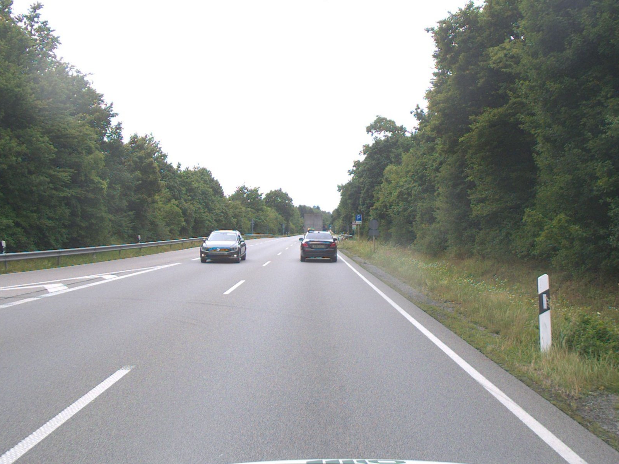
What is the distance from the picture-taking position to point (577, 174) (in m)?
13.7

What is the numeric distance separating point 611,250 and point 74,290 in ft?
41.6

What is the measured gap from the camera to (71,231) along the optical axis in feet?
121

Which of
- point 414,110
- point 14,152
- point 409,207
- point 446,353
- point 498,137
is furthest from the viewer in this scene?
point 409,207

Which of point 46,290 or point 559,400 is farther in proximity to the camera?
point 46,290

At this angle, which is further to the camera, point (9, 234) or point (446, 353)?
point (9, 234)

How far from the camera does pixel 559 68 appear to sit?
1371 cm

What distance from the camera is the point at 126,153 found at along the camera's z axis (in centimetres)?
5261

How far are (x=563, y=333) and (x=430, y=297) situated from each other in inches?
286

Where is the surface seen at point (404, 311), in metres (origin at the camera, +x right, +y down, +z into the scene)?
(1.81, 1.44, 11.87)

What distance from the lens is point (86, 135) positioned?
114 feet

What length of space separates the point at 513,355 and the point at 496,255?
17.4 meters

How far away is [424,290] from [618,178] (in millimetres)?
5703

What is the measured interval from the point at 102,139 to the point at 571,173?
3571 cm

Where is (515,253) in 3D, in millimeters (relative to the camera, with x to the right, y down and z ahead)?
(7525, 730, 22671)

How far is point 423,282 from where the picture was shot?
62.1 ft

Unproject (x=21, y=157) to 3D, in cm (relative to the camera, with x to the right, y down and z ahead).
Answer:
(-1378, -341, 3016)

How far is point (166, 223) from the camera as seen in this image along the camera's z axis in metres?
63.4

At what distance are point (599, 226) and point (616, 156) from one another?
1.56 m

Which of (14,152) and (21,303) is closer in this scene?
(21,303)

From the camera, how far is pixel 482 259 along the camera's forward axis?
2635 cm

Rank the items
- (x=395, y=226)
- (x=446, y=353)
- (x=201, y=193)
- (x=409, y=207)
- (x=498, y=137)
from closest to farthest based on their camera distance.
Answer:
(x=446, y=353), (x=498, y=137), (x=409, y=207), (x=395, y=226), (x=201, y=193)

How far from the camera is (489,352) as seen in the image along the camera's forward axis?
7935mm
